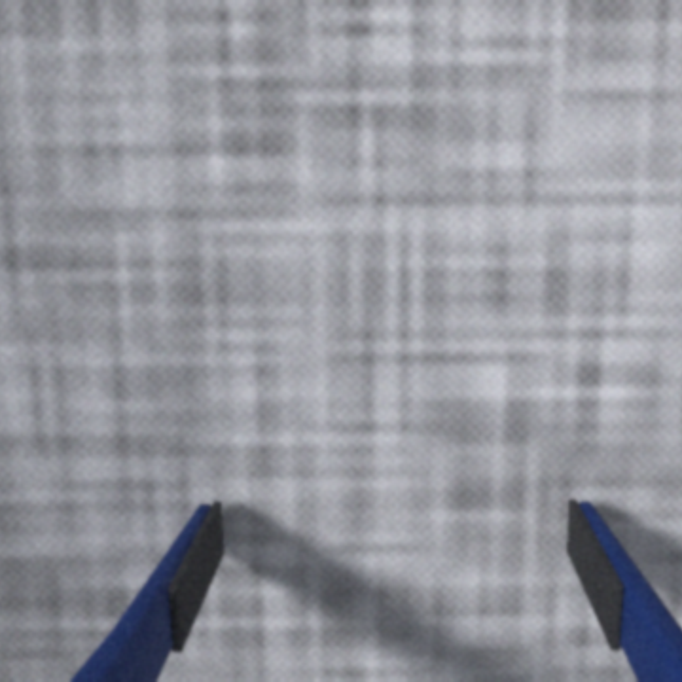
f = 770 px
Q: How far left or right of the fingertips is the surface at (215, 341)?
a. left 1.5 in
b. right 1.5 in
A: a
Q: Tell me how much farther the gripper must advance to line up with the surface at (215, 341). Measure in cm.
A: 0.5 cm.
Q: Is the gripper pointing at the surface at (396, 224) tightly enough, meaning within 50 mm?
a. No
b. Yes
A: a
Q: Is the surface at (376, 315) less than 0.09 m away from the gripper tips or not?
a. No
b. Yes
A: b
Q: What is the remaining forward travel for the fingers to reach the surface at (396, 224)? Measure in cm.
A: 0.7 cm.
